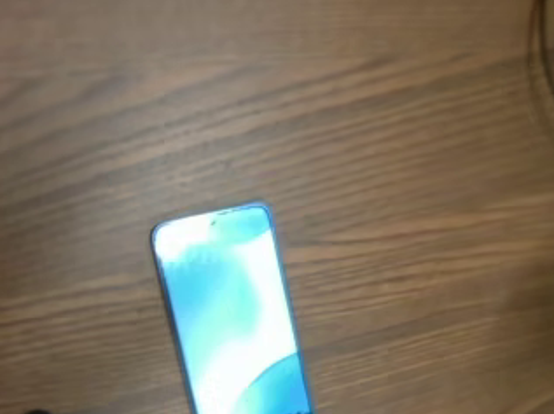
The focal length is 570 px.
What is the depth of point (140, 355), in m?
0.347
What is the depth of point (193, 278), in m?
0.350
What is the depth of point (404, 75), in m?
0.415
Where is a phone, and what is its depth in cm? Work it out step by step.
Location: (217, 257)
Edges: (178, 348), (292, 320)
Span in the image = sqrt((292 - 178)^2 + (348 - 320)^2) = 117 px
Physical span ≈ 7.4 cm
Depth = focal length * physical span / span in the image = 570 * 7.4 / 117 = 36.1 cm
